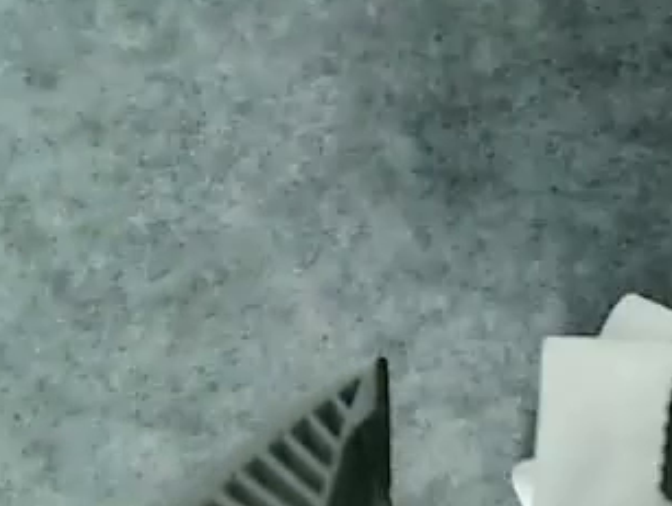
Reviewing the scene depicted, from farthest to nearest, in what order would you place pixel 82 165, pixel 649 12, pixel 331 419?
1. pixel 82 165
2. pixel 649 12
3. pixel 331 419

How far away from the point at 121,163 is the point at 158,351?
3.2 centimetres

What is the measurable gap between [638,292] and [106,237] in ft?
0.29

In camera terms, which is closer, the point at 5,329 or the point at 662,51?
the point at 662,51

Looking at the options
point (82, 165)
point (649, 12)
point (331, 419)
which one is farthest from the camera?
point (82, 165)

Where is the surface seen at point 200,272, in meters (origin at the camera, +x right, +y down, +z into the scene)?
(-0.022, 0.003, 0.168)

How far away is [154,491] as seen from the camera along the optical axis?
0.18 meters

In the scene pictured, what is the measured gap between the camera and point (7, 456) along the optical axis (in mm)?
180

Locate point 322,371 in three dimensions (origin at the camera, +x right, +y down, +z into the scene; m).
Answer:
(-0.002, 0.020, 0.167)

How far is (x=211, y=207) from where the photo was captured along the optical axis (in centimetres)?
16.5

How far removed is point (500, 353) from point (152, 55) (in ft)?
0.24

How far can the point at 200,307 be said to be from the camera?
0.17m

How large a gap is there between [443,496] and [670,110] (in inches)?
2.92

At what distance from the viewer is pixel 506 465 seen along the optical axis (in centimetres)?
16.4

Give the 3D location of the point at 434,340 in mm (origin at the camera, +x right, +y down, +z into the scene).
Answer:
(16, 14, 162)

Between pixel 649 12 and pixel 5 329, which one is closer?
pixel 649 12

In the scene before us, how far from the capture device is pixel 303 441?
112 millimetres

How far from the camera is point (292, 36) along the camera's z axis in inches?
6.19

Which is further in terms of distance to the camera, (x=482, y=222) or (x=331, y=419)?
(x=482, y=222)

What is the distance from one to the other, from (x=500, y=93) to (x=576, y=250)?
0.092ft

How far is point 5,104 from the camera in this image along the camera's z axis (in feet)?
0.56

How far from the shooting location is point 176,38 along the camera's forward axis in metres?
0.16

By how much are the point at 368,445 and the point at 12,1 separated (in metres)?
0.10
